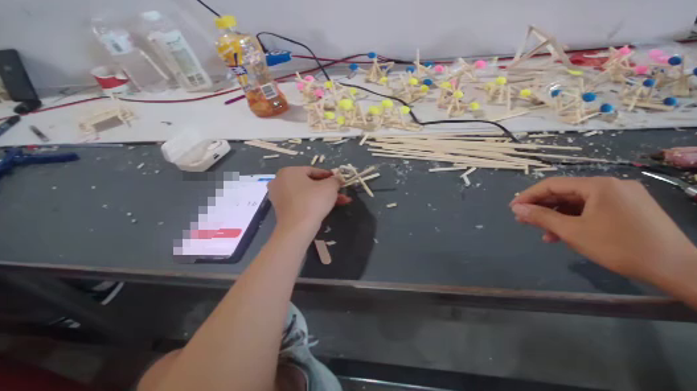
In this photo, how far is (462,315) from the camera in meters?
1.148

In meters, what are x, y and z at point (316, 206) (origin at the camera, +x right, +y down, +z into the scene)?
(-0.031, 0.012, 0.432)

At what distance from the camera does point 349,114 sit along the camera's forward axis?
0.630 meters

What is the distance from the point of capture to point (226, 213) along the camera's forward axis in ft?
1.788

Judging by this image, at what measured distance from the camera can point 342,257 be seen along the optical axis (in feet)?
1.502

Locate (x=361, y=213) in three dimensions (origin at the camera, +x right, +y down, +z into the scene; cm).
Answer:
(1.6, 2.5, 50.2)

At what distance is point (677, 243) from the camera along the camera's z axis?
25.8 cm

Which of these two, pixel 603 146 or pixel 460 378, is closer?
pixel 603 146

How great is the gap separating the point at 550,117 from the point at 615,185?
322 millimetres

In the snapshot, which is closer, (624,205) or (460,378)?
(624,205)

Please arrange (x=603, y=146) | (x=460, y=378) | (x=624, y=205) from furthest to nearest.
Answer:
1. (x=460, y=378)
2. (x=603, y=146)
3. (x=624, y=205)

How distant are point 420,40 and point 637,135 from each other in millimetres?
461

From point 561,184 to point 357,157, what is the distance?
0.318 meters

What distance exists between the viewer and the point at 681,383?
0.937 metres

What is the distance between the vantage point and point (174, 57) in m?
0.833

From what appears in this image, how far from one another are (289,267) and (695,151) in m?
0.450

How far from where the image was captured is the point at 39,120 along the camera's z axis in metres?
0.973

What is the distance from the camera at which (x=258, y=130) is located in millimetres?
708

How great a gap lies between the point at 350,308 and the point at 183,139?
801 mm

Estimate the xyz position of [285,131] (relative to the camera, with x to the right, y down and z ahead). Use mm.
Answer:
(-104, -145, 694)

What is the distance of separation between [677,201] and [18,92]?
1.507 meters

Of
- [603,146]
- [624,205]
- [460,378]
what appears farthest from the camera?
[460,378]
